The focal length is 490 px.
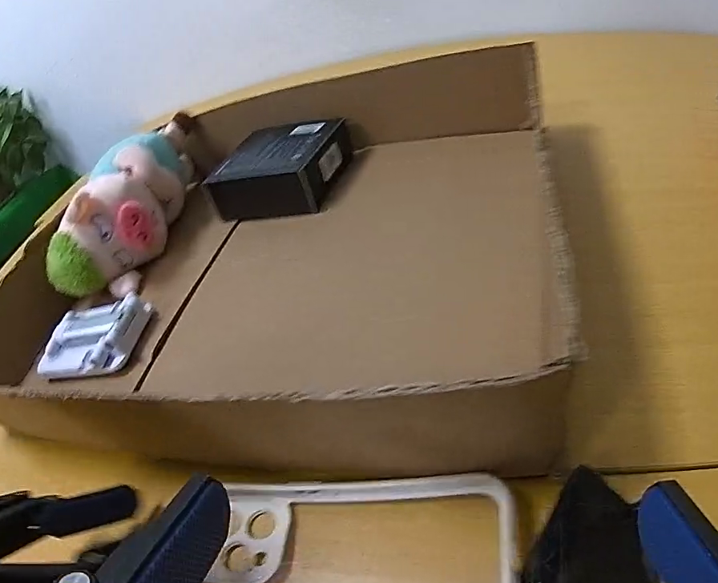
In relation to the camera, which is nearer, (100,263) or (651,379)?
(651,379)

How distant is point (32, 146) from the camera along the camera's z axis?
3.478 feet

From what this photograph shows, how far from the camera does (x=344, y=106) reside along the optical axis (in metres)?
0.442

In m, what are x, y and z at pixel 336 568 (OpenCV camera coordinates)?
(-0.012, 0.113, 0.180)

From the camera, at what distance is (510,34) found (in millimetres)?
754

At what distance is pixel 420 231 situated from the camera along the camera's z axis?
13.15 inches

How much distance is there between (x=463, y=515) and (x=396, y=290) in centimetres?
14.6

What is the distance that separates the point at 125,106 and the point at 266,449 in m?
1.116

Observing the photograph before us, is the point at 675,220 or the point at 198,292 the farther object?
the point at 198,292

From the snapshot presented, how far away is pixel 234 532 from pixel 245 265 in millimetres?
210

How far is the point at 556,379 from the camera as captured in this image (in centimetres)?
13.1

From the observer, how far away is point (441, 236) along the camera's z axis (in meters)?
0.322

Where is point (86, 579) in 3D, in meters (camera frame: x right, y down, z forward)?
(-0.051, 0.049, 0.067)

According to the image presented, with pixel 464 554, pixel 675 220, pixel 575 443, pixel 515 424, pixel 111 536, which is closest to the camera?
pixel 515 424

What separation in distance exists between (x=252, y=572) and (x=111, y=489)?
3.45 inches

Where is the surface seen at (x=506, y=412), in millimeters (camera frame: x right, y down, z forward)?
(45, 37, 143)

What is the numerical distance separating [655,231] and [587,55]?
17.84 inches

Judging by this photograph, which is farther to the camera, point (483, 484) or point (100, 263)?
point (100, 263)

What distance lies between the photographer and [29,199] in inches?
42.87

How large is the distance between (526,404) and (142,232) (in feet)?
1.141

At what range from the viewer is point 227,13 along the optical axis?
2.754 ft

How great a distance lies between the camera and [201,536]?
9.1cm

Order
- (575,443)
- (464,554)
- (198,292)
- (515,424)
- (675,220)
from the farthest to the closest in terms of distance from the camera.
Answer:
1. (198,292)
2. (675,220)
3. (575,443)
4. (464,554)
5. (515,424)
